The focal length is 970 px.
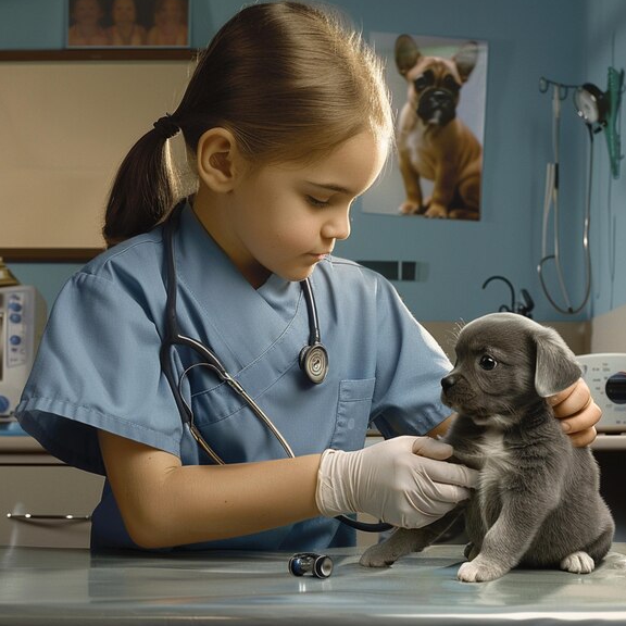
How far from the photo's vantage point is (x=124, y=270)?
1027 millimetres

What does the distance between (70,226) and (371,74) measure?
192cm

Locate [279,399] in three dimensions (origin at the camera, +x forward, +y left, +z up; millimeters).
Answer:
(1095, 37, -97)

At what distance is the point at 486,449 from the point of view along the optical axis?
848mm

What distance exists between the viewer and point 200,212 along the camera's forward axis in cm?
115

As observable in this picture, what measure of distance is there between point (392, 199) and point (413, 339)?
5.42 feet

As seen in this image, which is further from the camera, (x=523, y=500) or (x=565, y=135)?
(x=565, y=135)

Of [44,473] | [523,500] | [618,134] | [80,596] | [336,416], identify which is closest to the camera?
[80,596]

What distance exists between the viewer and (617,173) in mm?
2500

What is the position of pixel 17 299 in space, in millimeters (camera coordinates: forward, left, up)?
(2433, 740, 34)

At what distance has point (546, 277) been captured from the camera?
2.80 meters

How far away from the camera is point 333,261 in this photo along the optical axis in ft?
4.16

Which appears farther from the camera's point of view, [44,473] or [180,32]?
[180,32]

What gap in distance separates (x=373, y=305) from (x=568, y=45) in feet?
6.28

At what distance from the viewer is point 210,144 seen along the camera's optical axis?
3.48 feet

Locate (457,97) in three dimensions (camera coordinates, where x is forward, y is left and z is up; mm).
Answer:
(2822, -417, 625)

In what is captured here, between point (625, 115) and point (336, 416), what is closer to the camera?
point (336, 416)

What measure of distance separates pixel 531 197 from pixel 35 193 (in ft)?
4.80

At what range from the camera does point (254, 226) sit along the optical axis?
3.39 feet

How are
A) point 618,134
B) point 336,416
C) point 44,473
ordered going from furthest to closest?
point 618,134 > point 44,473 > point 336,416

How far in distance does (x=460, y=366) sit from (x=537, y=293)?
6.51 feet

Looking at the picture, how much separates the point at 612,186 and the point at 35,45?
172 cm

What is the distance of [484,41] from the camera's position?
284 cm
